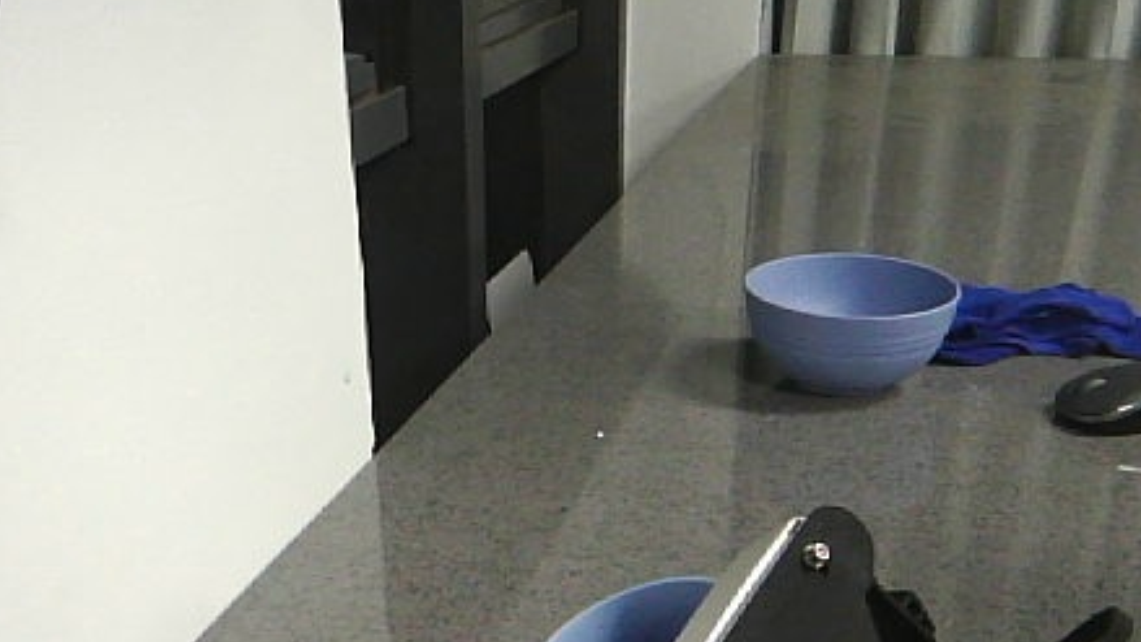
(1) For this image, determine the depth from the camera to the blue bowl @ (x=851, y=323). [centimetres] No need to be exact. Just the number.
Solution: 83
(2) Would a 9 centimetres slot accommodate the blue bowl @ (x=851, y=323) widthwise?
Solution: No
